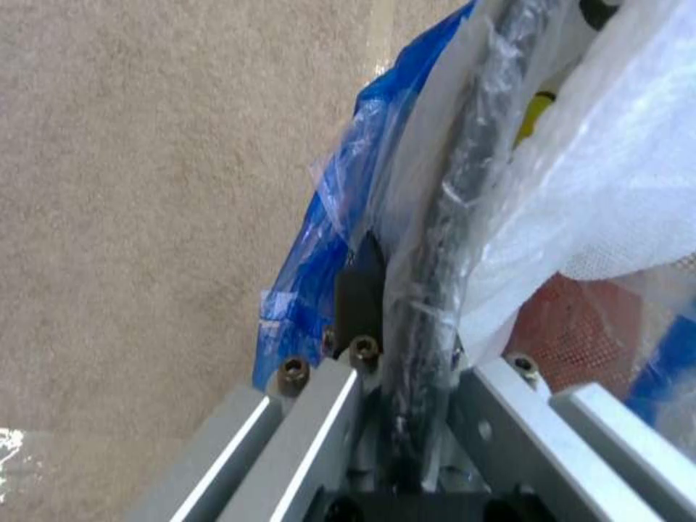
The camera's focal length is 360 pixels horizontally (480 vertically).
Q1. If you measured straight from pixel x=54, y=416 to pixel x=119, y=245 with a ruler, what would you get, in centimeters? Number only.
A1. 11.9

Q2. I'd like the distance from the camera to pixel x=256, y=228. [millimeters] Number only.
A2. 399

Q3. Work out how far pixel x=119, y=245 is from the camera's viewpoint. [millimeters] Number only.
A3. 330

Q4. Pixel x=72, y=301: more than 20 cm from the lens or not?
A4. Yes.

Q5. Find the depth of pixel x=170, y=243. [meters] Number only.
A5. 0.352

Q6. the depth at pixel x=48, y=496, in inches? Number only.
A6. 11.5

